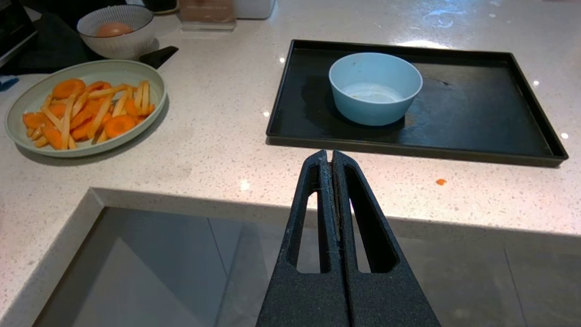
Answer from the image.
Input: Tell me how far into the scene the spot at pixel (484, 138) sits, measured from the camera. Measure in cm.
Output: It's 46.4 cm away.
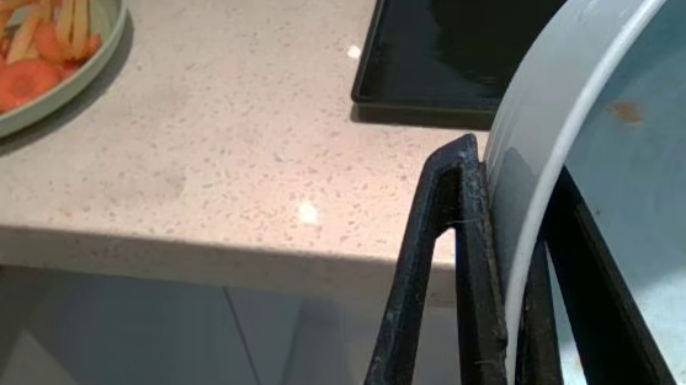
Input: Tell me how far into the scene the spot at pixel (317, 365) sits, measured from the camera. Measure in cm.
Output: It's 126.3 cm away.
